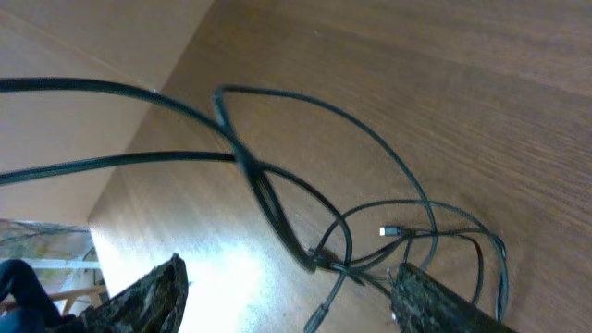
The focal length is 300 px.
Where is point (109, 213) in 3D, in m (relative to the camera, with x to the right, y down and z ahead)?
(-0.440, 0.114, 0.714)

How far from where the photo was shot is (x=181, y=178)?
57.8 centimetres

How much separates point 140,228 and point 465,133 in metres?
0.60

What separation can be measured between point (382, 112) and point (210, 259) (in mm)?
335

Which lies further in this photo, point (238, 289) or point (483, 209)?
point (238, 289)

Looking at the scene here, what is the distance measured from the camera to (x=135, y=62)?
2.234 feet

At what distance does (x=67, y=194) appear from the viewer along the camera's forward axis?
0.72 m

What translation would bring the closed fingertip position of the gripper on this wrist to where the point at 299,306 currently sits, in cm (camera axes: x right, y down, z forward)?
(0.7, 13.4, 26.3)

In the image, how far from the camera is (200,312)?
0.45m

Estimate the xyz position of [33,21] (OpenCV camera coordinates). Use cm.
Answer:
(-47.9, -26.6, 54.9)

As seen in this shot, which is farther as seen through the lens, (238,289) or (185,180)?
(185,180)

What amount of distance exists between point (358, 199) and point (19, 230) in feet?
8.20

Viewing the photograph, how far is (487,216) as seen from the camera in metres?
0.27

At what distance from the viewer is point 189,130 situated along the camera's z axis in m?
0.61

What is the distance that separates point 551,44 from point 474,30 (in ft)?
0.24

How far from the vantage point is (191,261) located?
1.618ft

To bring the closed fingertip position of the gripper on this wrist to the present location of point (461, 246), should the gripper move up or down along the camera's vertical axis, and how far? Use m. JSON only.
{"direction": "down", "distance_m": 0.041}

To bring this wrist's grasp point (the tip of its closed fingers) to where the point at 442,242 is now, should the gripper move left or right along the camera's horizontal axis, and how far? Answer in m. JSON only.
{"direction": "right", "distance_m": 0.145}

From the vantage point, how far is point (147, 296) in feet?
0.23

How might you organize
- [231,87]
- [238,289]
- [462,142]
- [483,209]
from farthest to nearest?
[231,87], [238,289], [462,142], [483,209]

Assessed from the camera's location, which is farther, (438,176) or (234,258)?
(234,258)

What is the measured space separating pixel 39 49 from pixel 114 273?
18.32 inches

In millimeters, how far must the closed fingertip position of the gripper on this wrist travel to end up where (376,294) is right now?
252

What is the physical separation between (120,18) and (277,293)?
0.63m

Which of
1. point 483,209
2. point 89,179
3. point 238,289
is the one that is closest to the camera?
point 483,209

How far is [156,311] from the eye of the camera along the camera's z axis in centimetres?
7.5

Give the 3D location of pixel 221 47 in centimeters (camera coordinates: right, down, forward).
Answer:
(-15.2, -25.0, 63.4)
